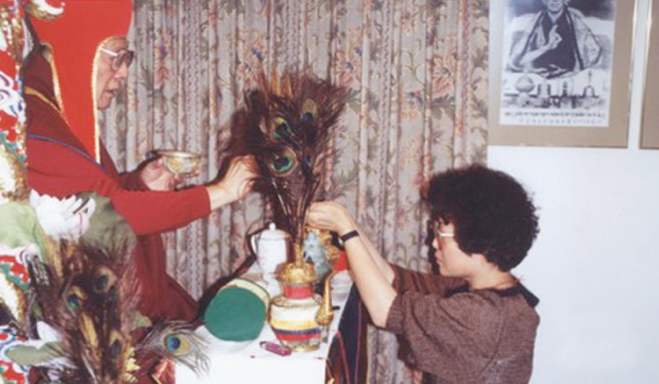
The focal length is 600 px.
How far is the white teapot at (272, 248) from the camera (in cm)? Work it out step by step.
Edges: (271, 222), (271, 279)
Actual size ≈ 16.8 cm
Size in pixels = 279 − 222 = 57 px
Depth = focal length × actual size / size in pixels = 600 × 16.8 / 57 = 176.8 cm
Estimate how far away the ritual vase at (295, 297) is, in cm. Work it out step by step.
Edges: (295, 243), (295, 351)
Actual size ≈ 23.0 cm
Size in pixels = 351 − 243 = 108 px
Depth = focal length × actual size / size in pixels = 600 × 23.0 / 108 = 127.8 cm
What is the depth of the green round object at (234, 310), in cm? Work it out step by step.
Edges: (204, 313), (267, 313)
Actual size ≈ 13.4 cm
Size in pixels = 267 − 204 = 63 px
Depth = focal length × actual size / size in pixels = 600 × 13.4 / 63 = 127.6 cm
